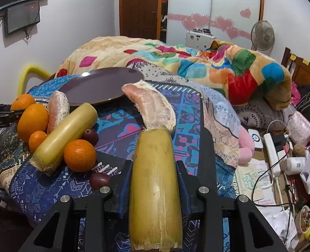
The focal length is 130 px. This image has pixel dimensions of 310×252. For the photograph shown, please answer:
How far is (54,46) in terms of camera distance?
1.016m

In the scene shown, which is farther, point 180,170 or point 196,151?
point 196,151

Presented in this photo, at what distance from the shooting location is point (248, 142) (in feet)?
1.216

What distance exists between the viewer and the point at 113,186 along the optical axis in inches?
3.04

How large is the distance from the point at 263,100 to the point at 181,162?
24.00 inches

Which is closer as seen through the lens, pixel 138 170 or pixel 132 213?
pixel 132 213

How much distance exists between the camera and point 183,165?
10.4cm

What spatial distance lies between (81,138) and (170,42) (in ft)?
6.835

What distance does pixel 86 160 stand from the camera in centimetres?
11.7

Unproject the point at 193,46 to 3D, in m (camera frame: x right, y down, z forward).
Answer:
(0.486, -0.997, 1.421)

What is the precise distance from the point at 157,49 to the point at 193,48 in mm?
948

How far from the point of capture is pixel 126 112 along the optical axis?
0.692 ft

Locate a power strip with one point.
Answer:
(274, 151)

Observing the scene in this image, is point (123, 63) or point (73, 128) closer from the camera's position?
point (73, 128)

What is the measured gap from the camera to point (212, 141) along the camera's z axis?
0.187 meters

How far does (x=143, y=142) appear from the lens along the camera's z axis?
4.63 inches

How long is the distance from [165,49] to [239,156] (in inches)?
32.20

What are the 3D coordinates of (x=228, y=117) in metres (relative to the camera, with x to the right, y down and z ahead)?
(0.251, -0.033, 0.417)
